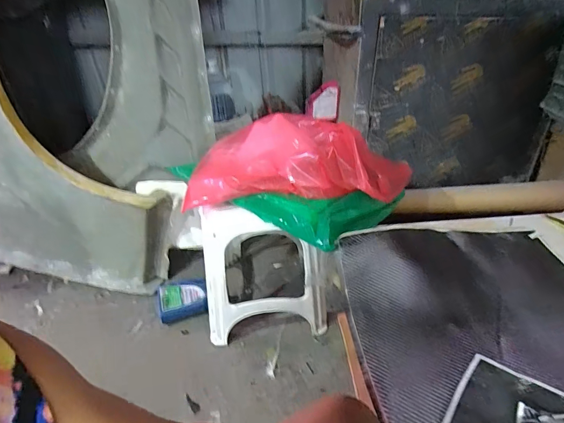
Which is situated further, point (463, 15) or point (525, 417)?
point (463, 15)

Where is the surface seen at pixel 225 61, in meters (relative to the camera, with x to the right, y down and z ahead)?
(-0.269, -0.718, 1.728)

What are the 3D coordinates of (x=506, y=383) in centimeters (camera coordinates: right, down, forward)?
(33.0, 25.4, 52.0)

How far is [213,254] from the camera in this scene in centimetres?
93.1

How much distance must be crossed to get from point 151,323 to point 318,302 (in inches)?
20.48

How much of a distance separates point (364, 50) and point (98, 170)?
3.134 feet

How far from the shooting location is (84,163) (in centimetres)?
124.4

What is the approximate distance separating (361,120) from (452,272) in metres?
0.663

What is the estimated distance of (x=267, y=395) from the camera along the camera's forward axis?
0.978m

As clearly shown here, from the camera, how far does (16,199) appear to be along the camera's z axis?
1.177 m

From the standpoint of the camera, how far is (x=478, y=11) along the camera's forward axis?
3.415 feet

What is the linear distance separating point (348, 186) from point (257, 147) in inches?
12.39

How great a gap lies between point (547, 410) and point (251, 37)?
160.3 centimetres

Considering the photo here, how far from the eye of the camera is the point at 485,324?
62.3 cm

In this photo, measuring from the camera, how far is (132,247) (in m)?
1.243

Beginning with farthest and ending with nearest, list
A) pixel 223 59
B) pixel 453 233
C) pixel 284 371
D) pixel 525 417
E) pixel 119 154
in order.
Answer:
pixel 223 59, pixel 119 154, pixel 284 371, pixel 453 233, pixel 525 417

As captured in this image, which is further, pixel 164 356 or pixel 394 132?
pixel 394 132

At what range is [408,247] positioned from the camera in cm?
75.4

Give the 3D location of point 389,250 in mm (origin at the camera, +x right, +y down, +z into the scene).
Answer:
(227, 83, 752)

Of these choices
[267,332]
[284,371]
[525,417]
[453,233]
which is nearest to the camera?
[525,417]

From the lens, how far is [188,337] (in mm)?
1102

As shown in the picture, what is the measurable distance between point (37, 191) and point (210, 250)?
63.1cm

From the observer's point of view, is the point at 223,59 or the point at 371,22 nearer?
the point at 371,22
